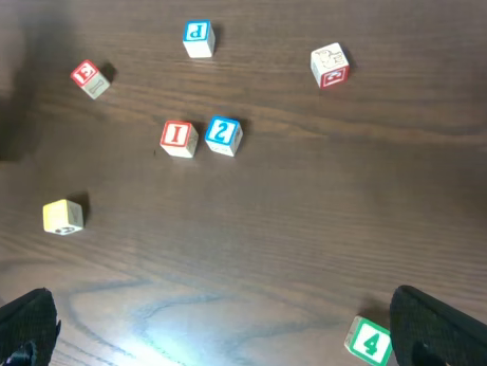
Operator: If the arm picks up the cube at <330, 65> and sets it down on the block at <198, 31>, is its sideways motion in the image rightward?
Robot: no
Operator: In a mirrored copy of this image, which would be further left, the cube at <330, 65> or the block at <198, 31>?
Robot: the cube
